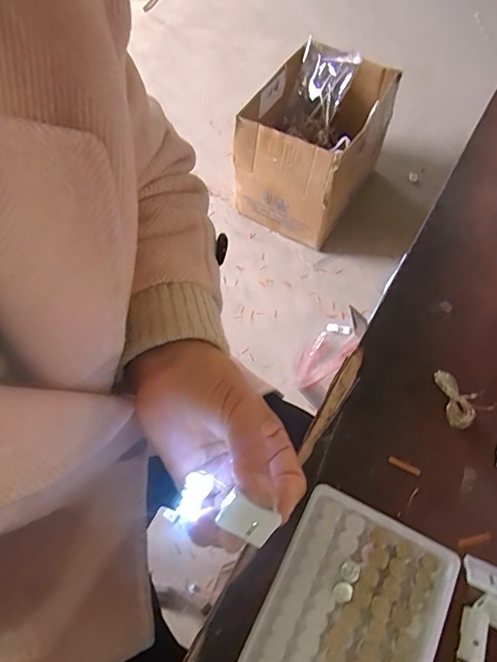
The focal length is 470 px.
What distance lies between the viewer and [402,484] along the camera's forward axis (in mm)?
320

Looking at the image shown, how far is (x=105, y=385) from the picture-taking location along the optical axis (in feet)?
0.944

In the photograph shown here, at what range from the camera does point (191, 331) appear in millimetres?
293

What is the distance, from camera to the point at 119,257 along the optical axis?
262 mm

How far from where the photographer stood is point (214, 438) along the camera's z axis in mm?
289

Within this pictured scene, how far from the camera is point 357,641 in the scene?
266mm

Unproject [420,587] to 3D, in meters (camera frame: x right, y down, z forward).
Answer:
(0.102, 0.152, 0.278)

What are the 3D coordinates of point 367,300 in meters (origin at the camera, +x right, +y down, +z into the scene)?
(0.309, -0.078, 1.215)

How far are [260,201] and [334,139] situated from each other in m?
0.308

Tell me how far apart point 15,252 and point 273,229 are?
110.9 centimetres

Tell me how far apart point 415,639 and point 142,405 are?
0.206 metres

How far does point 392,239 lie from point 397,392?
120.6 cm

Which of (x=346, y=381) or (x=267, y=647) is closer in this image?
(x=267, y=647)

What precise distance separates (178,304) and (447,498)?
0.730 ft

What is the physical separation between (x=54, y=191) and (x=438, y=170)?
1368 mm

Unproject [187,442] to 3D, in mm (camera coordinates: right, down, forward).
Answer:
(-37, 67, 282)

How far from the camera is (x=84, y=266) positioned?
24.3cm

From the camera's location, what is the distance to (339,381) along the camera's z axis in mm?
353

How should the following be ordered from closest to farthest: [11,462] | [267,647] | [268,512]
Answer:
[11,462], [268,512], [267,647]

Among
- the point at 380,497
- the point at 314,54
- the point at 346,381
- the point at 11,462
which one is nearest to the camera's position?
the point at 11,462

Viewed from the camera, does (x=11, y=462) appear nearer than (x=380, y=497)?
Yes

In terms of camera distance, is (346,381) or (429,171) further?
(429,171)

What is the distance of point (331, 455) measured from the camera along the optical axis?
0.326 metres
